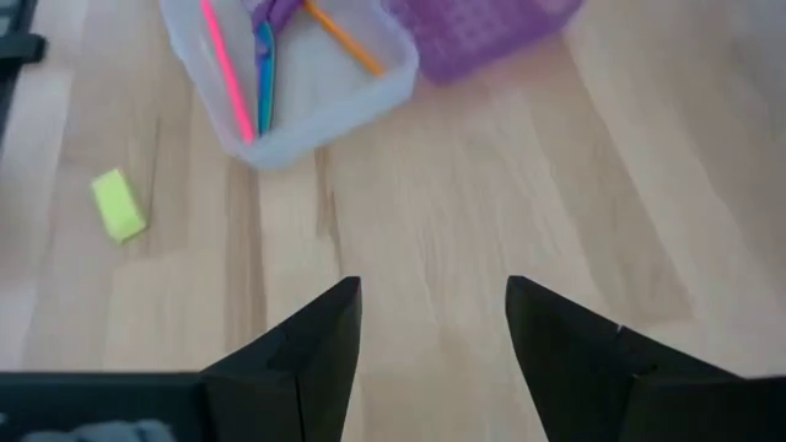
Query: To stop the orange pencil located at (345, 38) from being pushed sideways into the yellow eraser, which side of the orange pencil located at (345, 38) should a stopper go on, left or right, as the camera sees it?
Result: left
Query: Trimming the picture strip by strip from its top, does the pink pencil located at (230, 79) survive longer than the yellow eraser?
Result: no
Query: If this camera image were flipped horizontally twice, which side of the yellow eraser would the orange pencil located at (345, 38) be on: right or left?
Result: right
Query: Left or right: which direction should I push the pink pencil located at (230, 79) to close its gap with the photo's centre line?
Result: right
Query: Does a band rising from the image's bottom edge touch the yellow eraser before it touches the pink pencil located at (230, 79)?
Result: yes
